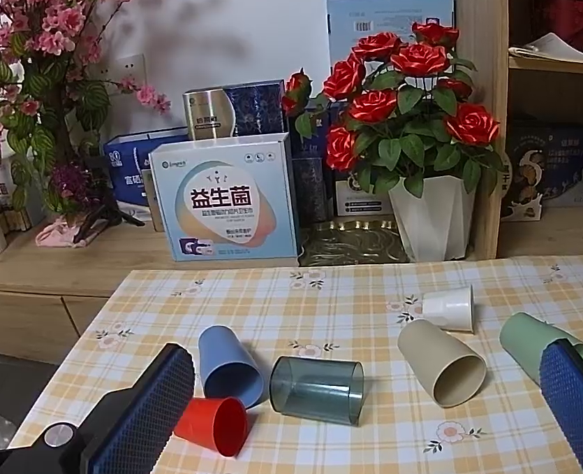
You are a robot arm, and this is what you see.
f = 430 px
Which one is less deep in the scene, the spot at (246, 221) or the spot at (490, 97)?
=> The spot at (490, 97).
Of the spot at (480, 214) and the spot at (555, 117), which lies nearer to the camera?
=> The spot at (480, 214).
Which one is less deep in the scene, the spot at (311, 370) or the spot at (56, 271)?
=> The spot at (311, 370).
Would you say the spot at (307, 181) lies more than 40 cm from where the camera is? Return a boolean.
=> True
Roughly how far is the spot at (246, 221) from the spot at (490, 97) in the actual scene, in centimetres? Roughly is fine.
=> 50 cm.
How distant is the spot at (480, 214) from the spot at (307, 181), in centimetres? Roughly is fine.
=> 38 cm.
